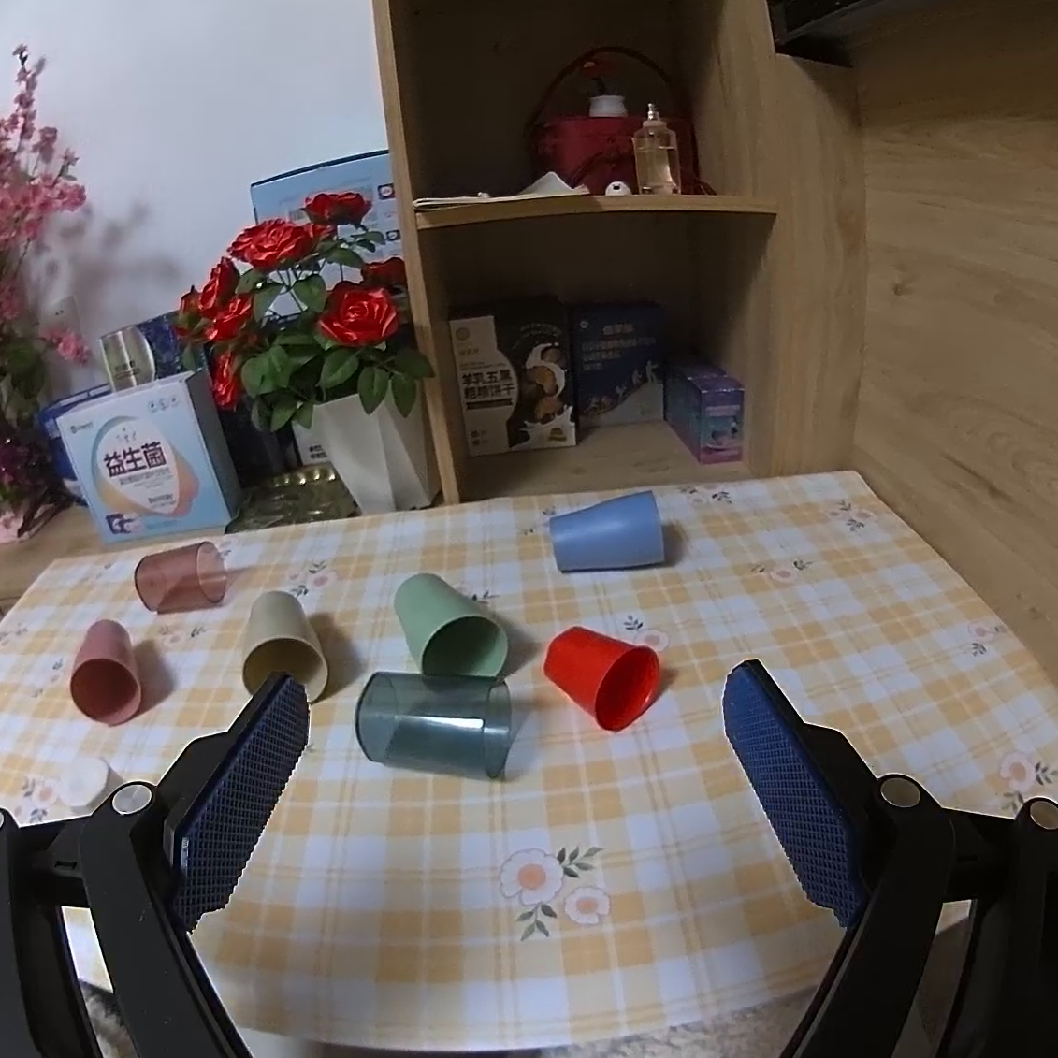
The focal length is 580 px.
Which of the translucent grey-blue cup at x=434, y=725 or the translucent brown cup at x=181, y=575 would come nearer the other if slid leftward in the camera's view?
A) the translucent brown cup B) the translucent grey-blue cup
B
If a spotlight crossed the photo starting at the left edge, would it light the translucent brown cup at x=181, y=575 after or before lighting the centre?
A) before B) after
A
To check whether a tray fits between them, you run a ruler from the red cup at x=602, y=675 toward the pink cup at x=107, y=673. Which way in the picture does it point, right or left?
A) left B) right
A
